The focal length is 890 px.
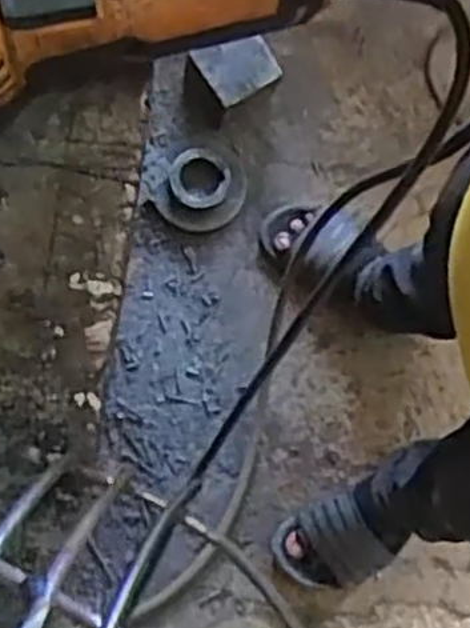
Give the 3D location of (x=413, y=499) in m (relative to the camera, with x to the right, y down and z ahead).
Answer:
(0.209, 0.216, 1.121)

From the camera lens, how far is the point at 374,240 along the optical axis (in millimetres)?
1225

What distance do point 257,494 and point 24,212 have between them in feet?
3.002

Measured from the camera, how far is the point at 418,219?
1.294m

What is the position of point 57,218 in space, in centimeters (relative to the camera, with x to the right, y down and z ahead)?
(-7.4, -4.0, 36.3)

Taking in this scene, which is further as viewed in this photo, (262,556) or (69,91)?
(262,556)

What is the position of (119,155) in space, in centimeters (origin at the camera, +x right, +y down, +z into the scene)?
(-4.9, -6.7, 36.7)

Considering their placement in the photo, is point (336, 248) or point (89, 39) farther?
point (336, 248)

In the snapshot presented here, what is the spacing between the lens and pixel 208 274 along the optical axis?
125.0 centimetres

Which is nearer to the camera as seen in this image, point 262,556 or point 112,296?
point 112,296

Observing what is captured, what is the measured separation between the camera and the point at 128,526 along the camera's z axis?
3.934 feet

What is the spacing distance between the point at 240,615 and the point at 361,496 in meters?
0.219

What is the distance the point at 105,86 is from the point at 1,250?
8.2cm

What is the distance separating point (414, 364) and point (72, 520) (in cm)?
98.1

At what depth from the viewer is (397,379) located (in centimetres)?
127.0

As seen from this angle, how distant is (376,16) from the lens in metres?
1.272

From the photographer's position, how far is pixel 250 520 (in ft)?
4.010

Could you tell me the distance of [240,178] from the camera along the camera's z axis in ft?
4.031

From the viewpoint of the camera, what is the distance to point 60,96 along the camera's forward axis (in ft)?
1.204

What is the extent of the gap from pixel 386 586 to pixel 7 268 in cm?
99.0

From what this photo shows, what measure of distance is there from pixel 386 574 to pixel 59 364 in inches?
38.08
